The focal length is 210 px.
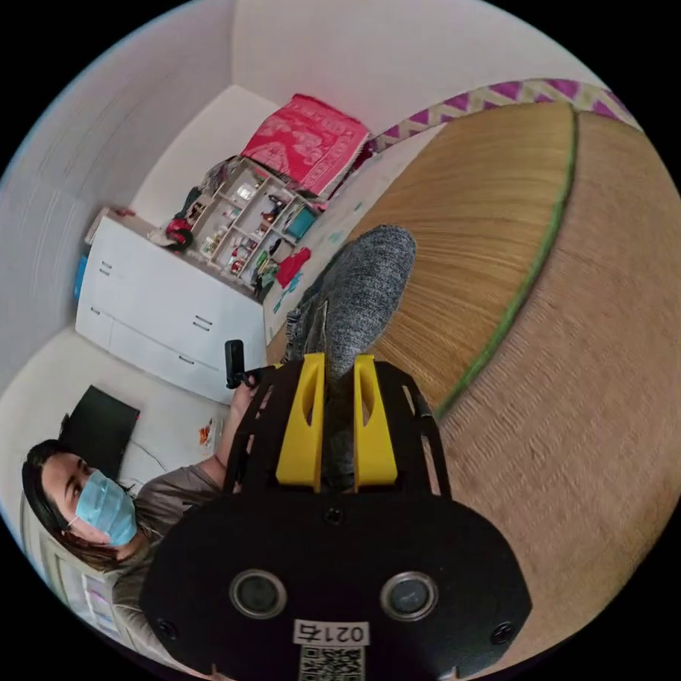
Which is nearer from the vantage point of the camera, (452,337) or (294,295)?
(452,337)

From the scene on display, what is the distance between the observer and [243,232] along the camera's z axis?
6.435ft

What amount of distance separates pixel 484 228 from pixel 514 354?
0.321 meters

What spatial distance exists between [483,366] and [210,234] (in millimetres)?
2699

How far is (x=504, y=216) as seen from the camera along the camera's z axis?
1.156ft

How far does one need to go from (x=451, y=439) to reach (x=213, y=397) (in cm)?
263.3

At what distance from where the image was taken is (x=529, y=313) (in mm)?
259

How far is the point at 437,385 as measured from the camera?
337 mm

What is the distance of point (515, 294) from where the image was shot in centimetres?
28.7

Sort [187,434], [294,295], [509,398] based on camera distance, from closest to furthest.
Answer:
[509,398] → [294,295] → [187,434]

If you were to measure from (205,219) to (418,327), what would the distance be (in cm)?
254.7

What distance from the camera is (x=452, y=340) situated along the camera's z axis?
1.157 feet

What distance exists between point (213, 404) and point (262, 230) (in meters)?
2.068

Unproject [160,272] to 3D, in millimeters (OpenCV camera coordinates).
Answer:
(-1657, -645, 1479)

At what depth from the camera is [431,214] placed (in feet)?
1.855

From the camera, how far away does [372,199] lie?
1.042 m

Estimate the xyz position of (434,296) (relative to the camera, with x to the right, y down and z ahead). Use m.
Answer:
(0.205, -0.096, 0.428)

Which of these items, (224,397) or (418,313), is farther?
(224,397)

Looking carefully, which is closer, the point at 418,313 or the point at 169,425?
the point at 418,313

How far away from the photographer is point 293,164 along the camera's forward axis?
1.621 m

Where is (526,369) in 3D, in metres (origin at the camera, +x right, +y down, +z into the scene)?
(0.272, 0.040, 0.234)

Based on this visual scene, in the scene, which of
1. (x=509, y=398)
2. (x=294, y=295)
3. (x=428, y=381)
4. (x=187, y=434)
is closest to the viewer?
(x=509, y=398)

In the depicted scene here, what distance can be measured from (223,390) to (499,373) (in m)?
2.557
